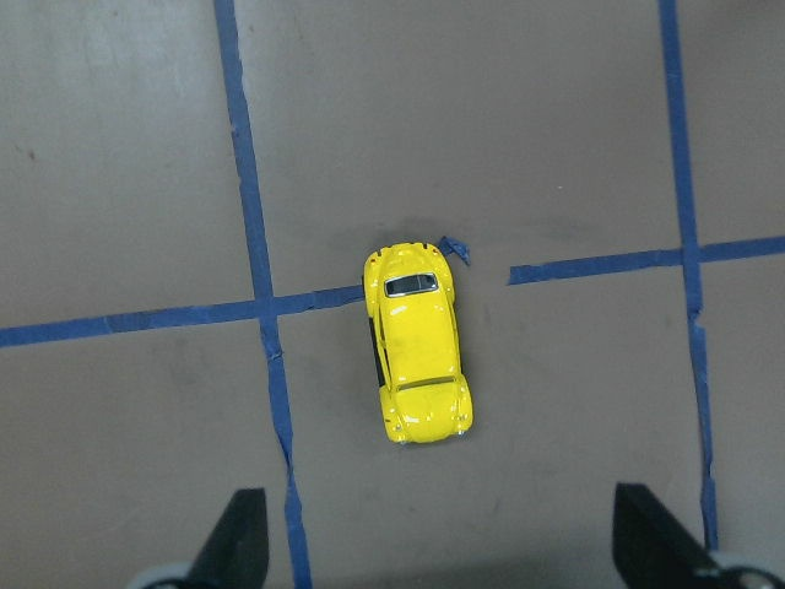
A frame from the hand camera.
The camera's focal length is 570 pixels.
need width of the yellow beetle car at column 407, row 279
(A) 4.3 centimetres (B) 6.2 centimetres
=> (A)
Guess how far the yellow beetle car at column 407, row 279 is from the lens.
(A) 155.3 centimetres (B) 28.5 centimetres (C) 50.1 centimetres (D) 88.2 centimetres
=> (B)
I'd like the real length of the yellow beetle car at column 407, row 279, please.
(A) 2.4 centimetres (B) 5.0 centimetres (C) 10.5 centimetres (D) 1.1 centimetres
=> (C)
